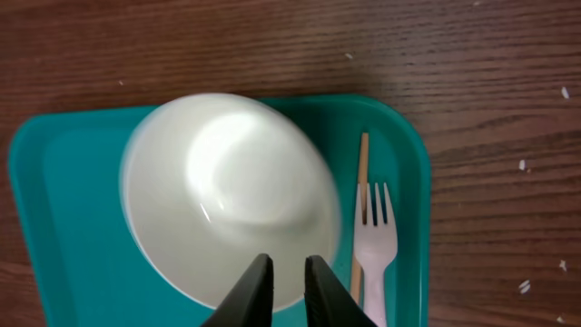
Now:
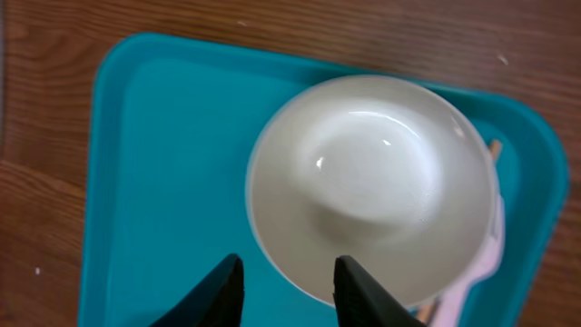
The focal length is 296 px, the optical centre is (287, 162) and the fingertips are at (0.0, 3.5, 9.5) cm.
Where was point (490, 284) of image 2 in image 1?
[401, 267]
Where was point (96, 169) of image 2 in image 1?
[35, 247]
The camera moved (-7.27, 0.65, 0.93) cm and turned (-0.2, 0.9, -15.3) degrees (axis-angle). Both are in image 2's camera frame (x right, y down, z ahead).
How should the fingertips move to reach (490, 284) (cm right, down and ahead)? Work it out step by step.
In image 1: (401, 267)
Lens distortion: small
With the camera's turn undone = (401, 267) rotated by (0.2, -0.9, 15.3) degrees = (364, 291)
Disparity in x = 364 - 490 = -126 px
Pixels from centre = 364 - 287 = 77 px
Depth = (focal length * move right - pixels from centre * move ahead) / disparity = (296 * (-7.27) - 77 * 0.93) / (-126) = (-2151.92 - 71.61) / (-126) = -2223.53 / (-126) = 17.6 cm
Right of the camera ~ 12.2 cm
Down from the camera ~ 7.4 cm
Offset = (right, down, depth) - fingertips = (12.2, 7.4, 17.6) - (0.0, 3.5, 9.5) = (12.2, 3.9, 8.1) cm
Between the fingers? no
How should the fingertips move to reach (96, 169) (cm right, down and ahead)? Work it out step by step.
In image 1: (35, 247)
Lens distortion: small
With the camera's turn undone = (35, 247) rotated by (0.2, -0.9, 15.3) degrees = (13, 176)
Disparity in x = 13 - 96 = -83 px
Pixels from centre = 13 - 287 = -274 px
Depth = (focal length * move right - pixels from centre * move ahead) / disparity = (296 * (-7.27) - (-274) * 0.93) / (-83) = (-2151.92 - (-254.82)) / (-83) = -1897.1 / (-83) = 22.9 cm
Right of the camera ~ -15.0 cm
Down from the camera ~ 0.6 cm
Offset = (right, down, depth) - fingertips = (-15.0, 0.6, 22.9) - (0.0, 3.5, 9.5) = (-15.0, -2.9, 13.4) cm
Between the fingers? no
